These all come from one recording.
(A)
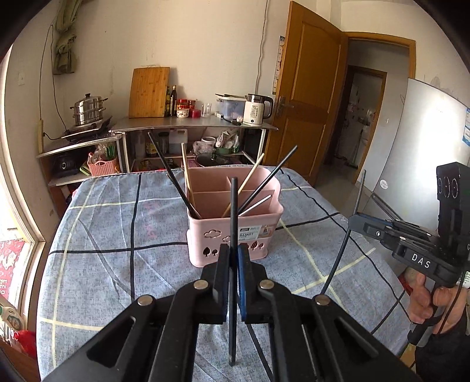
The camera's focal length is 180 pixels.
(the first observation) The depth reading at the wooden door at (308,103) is 1359 millimetres.
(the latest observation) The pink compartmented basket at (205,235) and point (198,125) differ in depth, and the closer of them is the pink compartmented basket at (205,235).
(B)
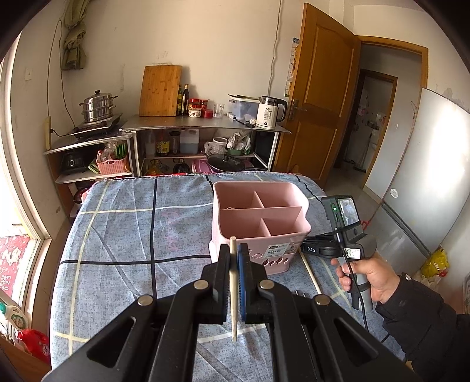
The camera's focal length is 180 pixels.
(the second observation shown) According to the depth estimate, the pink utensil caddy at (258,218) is 283 millimetres from the camera.
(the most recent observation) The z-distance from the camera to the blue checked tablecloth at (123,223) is 356 millimetres.
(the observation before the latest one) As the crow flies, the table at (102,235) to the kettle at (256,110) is 1216 millimetres.
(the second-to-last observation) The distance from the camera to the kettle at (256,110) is 1171 millimetres.
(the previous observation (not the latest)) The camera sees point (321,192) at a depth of 2090 millimetres.
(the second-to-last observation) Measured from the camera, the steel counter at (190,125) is 1088 millimetres away.
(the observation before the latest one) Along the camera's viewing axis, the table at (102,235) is 304 millimetres out.
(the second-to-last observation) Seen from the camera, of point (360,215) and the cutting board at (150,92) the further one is the cutting board at (150,92).
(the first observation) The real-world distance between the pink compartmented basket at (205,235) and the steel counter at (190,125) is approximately 1021 millimetres.
